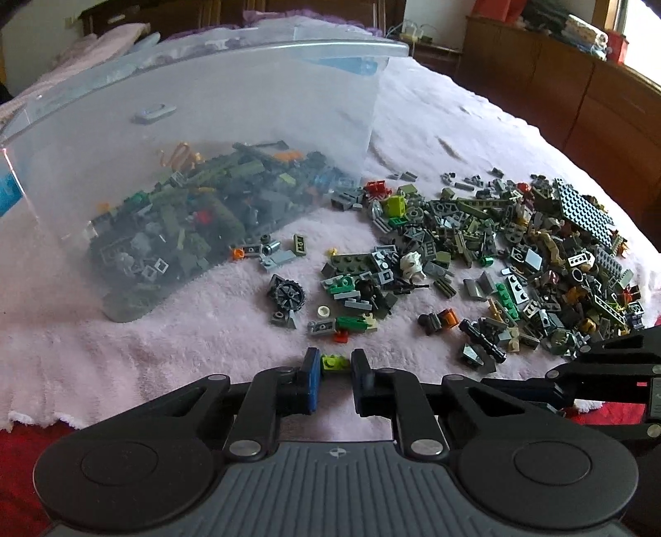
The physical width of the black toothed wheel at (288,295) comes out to 2.0 cm.
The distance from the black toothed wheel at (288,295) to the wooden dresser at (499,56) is 198.8 cm.
